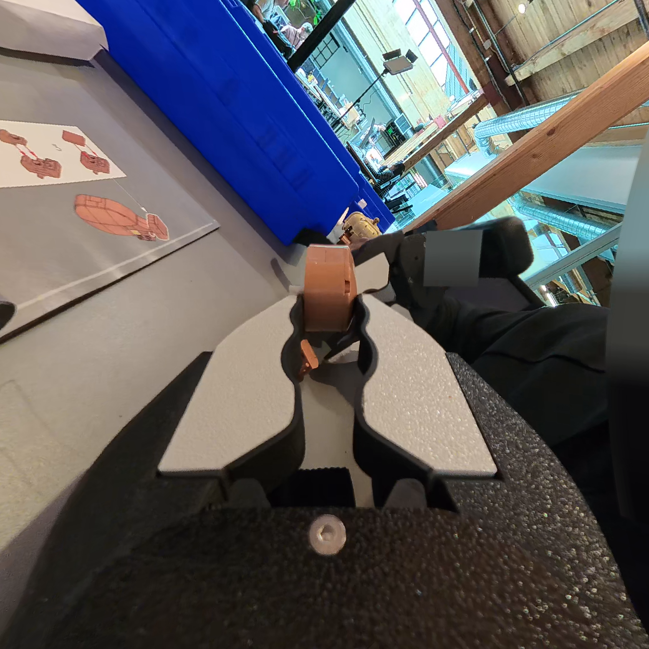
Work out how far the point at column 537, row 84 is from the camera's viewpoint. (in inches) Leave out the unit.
167.7
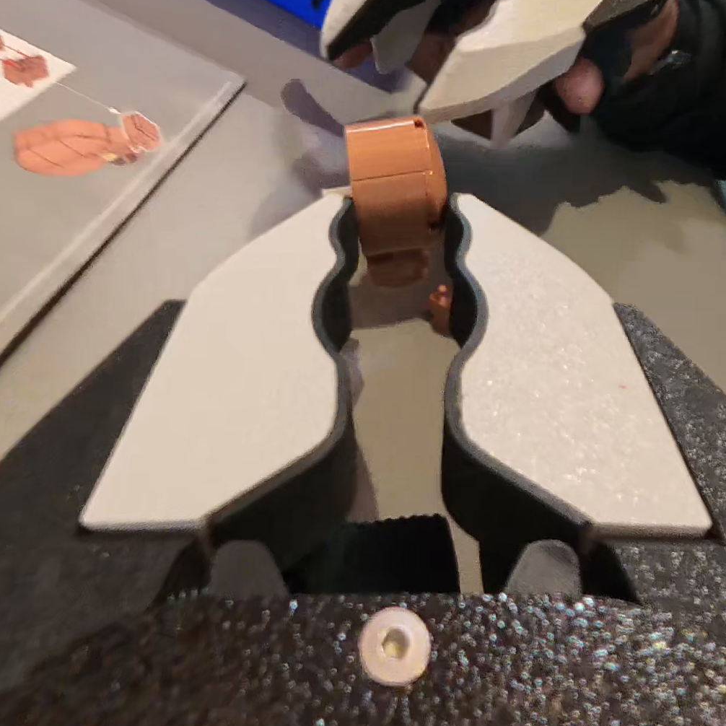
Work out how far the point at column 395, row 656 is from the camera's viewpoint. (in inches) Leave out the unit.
2.3
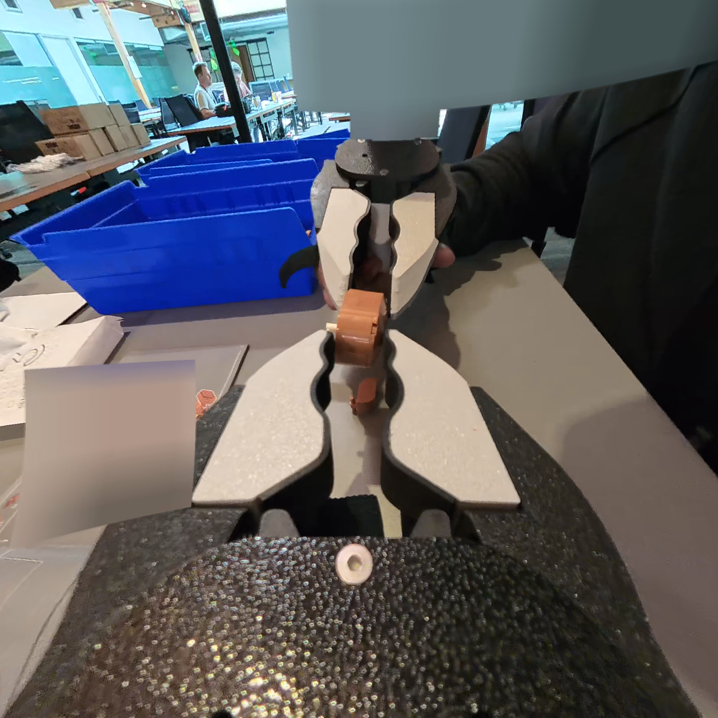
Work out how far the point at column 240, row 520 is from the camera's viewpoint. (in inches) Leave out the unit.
2.3
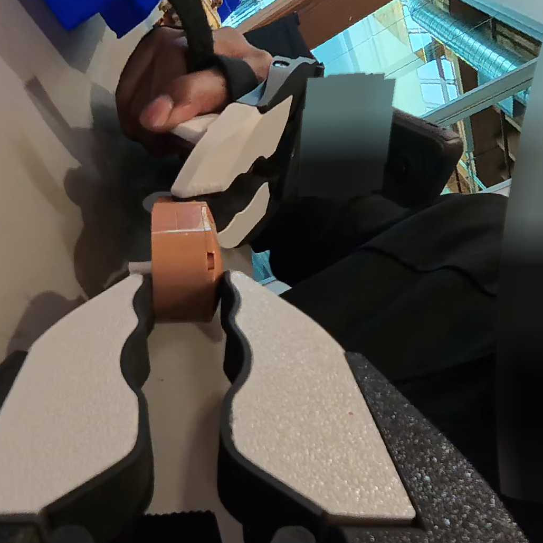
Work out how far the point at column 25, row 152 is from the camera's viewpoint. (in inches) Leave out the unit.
7.0
